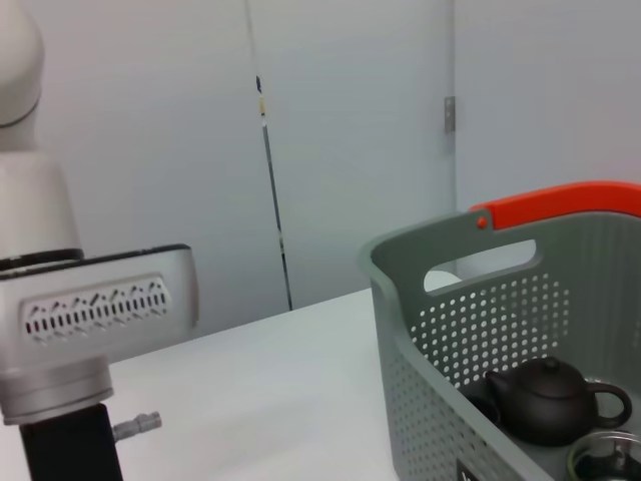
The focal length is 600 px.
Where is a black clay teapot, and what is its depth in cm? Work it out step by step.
Position in the image: (546, 401)
Endpoints: (500, 416), (609, 384)
Apparent size = √((609 − 500)² + (416 − 384)²) = 114 px
True size ≈ 9.1 cm
Depth = focal length × true size / apparent size = 600 × 9.1 / 114 = 47.9 cm
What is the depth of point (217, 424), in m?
0.571
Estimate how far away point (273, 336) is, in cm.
69.7
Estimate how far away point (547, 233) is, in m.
0.510
